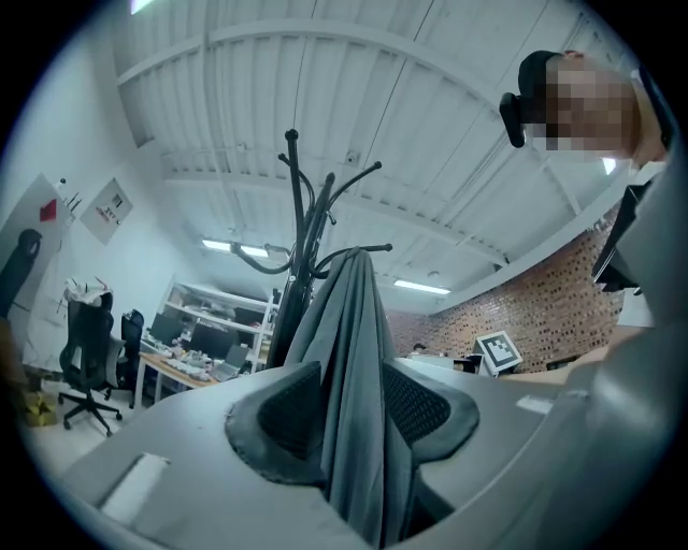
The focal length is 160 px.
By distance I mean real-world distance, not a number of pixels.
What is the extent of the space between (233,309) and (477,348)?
4.796 metres

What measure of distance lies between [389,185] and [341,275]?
1.759 meters

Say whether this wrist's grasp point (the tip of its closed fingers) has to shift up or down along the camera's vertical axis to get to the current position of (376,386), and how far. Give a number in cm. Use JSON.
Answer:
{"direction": "down", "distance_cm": 4.9}

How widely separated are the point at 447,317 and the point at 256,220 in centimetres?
425.7

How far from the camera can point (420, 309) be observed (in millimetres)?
3714

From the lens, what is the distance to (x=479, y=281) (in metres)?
2.664

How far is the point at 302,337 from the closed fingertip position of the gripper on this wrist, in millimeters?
86

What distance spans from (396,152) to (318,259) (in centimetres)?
219.3

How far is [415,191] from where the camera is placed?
5.254ft

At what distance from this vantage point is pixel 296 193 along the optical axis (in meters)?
0.253

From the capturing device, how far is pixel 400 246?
2449 mm

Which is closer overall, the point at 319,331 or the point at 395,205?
the point at 319,331

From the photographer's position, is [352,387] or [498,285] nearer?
[352,387]

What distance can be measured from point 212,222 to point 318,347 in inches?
129.20

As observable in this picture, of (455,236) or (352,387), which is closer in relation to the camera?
(352,387)

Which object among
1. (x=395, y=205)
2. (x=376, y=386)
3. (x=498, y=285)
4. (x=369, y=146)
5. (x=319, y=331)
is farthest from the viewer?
(x=498, y=285)

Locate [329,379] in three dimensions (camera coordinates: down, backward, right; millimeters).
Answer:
(104, -149, -19)

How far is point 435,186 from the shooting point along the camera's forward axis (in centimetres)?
149.5

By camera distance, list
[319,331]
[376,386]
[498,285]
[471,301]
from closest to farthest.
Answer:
[376,386] < [319,331] < [498,285] < [471,301]

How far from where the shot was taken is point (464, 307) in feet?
9.583

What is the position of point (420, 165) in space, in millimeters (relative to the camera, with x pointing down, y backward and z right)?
(-1105, -1336, 720)

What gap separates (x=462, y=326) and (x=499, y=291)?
1026mm

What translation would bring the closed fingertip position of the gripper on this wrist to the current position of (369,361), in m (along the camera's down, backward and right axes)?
(0.030, -0.041, 0.013)

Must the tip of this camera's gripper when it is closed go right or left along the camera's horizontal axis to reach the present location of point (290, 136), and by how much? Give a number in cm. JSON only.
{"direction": "left", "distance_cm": 9.7}

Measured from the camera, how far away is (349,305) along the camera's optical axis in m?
0.190

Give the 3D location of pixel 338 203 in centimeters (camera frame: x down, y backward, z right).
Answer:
(-81.1, -167.8, -10.5)

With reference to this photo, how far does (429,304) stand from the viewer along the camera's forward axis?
146.92 inches
